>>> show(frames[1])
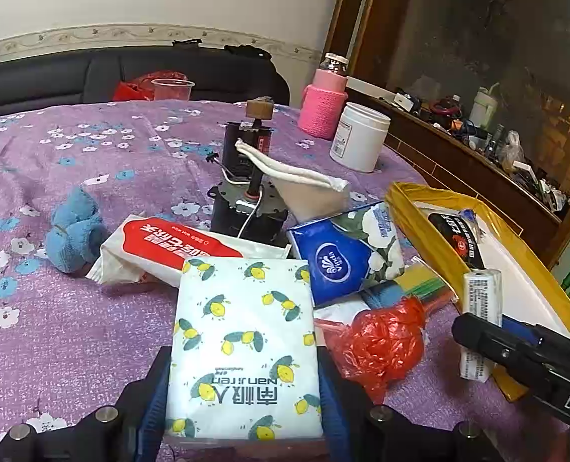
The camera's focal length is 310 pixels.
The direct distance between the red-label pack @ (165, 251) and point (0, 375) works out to 12.8 centimeters.
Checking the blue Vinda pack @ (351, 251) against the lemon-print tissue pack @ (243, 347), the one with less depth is the lemon-print tissue pack.
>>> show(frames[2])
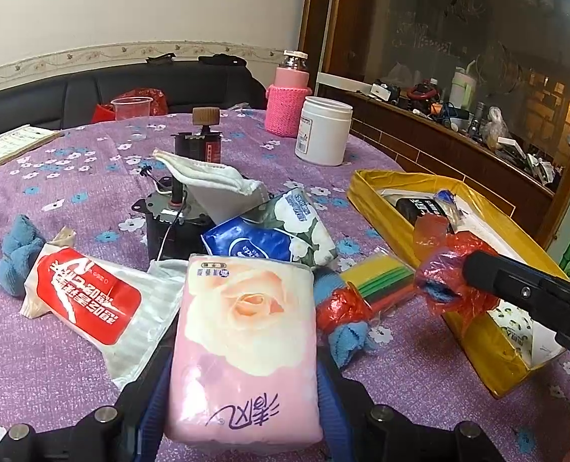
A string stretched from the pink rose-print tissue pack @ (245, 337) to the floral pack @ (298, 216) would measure 10.6 centimeters.
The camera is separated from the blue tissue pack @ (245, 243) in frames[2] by 18.6 centimeters.
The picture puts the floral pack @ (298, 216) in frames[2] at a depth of 19.6 centimeters.
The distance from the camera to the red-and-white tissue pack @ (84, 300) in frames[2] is 14.6 centimeters.
